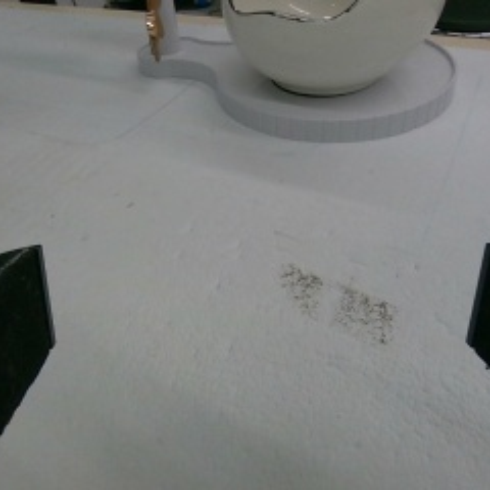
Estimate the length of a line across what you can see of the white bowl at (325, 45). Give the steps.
Actual span ≈ 10.5 cm
Edge pixels: (237, 47), (413, 47)
Span in pixels = 413 − 237 = 176 px
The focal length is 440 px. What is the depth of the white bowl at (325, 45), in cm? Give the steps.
Depth = focal length × actual span ÷ span in pixels = 440 × 10.5 ÷ 176 = 26.2 cm
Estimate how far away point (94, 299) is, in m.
0.200
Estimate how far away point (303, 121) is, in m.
0.273
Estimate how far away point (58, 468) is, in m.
0.147
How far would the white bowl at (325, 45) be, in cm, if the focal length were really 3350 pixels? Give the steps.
Depth = focal length × actual span ÷ span in pixels = 3350 × 10.5 ÷ 176 = 199.9 cm
